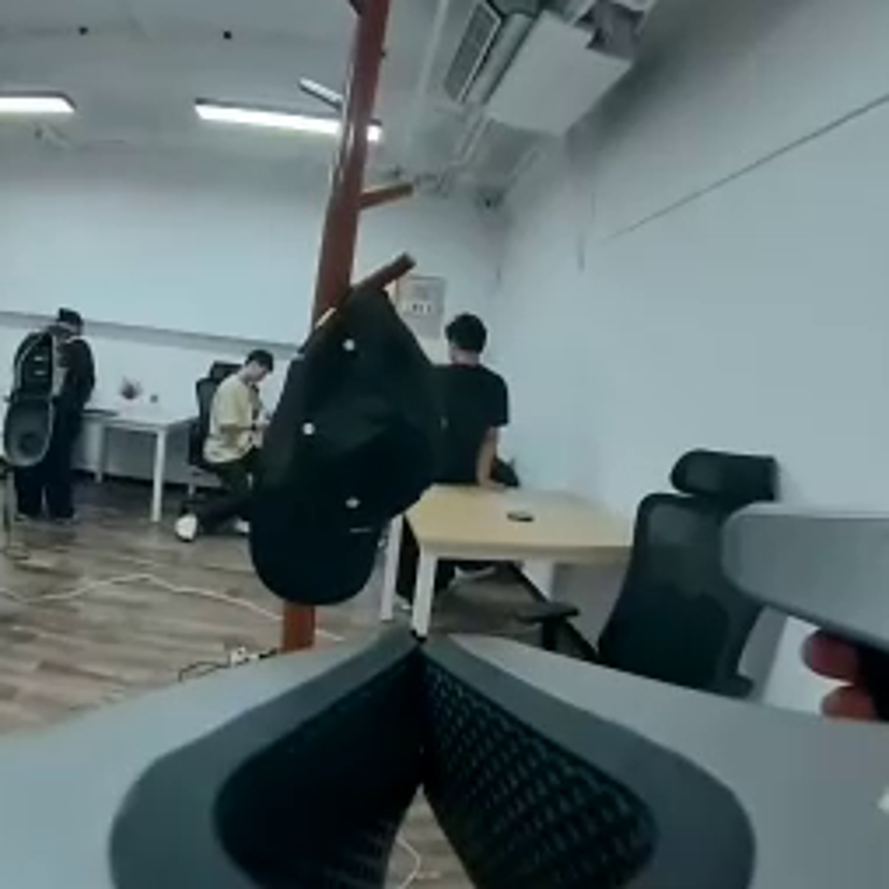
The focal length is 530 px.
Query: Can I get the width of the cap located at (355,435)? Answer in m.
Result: roughly 0.132 meters
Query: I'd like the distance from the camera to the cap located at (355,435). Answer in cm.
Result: The cap located at (355,435) sits about 39.0 centimeters away.
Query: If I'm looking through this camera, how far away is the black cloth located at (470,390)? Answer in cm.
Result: The depth is 261.1 centimeters.
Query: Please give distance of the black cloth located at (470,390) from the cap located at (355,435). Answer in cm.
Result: That's roughly 224.0 centimeters.
